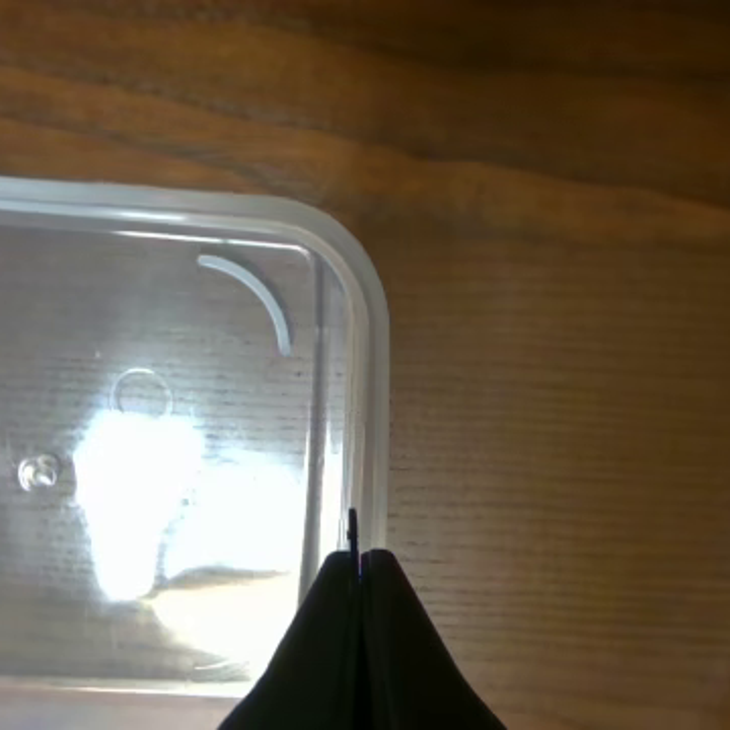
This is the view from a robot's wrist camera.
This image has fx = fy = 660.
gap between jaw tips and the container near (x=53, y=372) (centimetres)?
14.7
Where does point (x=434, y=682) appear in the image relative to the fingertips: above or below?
below
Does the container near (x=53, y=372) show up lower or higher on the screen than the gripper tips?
higher
